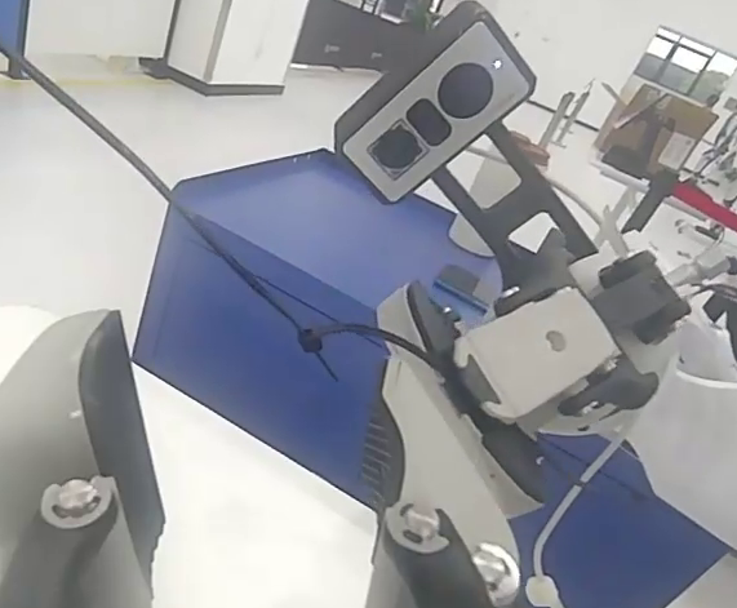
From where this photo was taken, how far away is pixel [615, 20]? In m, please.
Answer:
6.41 meters
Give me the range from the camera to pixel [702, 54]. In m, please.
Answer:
6.23 meters
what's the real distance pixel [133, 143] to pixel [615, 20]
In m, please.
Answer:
5.11 meters
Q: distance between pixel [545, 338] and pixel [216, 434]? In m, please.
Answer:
0.47 meters
